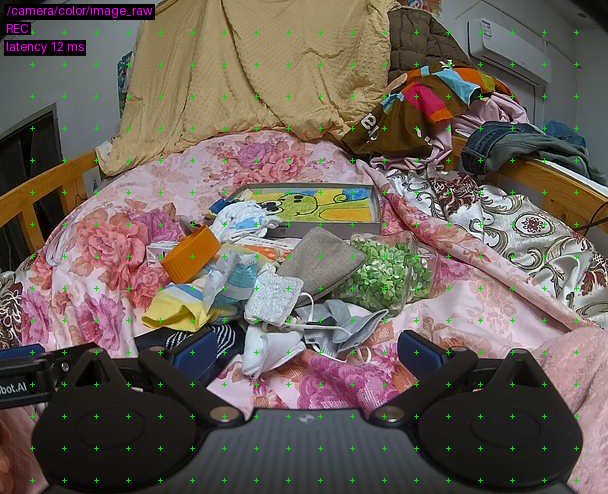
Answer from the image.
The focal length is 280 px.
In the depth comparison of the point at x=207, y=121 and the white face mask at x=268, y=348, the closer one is the white face mask at x=268, y=348.
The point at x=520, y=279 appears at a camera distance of 12.1 inches.
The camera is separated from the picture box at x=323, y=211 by 25.4 inches.
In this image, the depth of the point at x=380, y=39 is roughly 30.4 inches.
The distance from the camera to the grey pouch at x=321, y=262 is 13.9 inches.
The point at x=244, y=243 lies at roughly 17.4 inches from the camera.
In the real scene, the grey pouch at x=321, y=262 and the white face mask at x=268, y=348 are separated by 5.8 inches, point to point.
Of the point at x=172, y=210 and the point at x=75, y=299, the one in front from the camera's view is the point at x=75, y=299.
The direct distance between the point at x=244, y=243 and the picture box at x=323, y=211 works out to 10.2 inches.
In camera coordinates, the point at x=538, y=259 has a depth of 13.7 inches.
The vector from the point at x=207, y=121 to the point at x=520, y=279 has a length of 41.3 inches.
